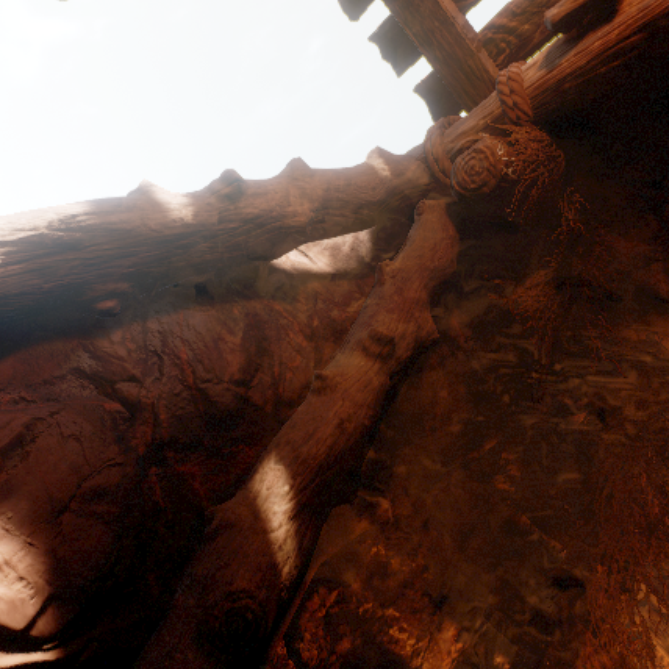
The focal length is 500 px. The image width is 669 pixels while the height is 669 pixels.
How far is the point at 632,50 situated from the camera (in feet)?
7.83

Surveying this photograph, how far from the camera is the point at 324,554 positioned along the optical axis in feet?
8.55

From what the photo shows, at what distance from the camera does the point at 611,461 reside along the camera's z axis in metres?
3.15

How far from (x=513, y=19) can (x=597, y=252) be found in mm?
1457

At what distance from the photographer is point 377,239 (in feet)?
11.9

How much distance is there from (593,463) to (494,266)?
1.48 meters

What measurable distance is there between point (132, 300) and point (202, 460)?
0.77 m

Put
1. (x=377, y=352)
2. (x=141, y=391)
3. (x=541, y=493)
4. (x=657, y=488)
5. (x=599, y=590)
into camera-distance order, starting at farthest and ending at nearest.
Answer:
1. (x=541, y=493)
2. (x=657, y=488)
3. (x=599, y=590)
4. (x=377, y=352)
5. (x=141, y=391)

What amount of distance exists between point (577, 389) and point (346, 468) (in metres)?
2.63

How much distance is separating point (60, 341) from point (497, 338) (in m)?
2.54

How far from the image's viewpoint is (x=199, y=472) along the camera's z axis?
209 centimetres

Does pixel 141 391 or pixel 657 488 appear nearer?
pixel 141 391

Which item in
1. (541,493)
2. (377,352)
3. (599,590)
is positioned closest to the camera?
(377,352)

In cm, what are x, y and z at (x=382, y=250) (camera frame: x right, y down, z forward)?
(33, -60, 362)

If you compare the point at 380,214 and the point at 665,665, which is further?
the point at 665,665

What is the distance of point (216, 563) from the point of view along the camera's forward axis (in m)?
1.78

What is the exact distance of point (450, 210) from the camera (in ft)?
10.7

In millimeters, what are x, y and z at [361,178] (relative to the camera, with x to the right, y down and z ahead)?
(153, -915, 2957)

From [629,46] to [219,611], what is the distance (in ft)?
9.62

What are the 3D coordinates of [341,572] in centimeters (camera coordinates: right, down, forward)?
(3, 126, 265)

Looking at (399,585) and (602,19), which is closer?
(602,19)

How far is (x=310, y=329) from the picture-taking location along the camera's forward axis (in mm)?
2744

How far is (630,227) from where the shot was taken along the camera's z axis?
10.5ft
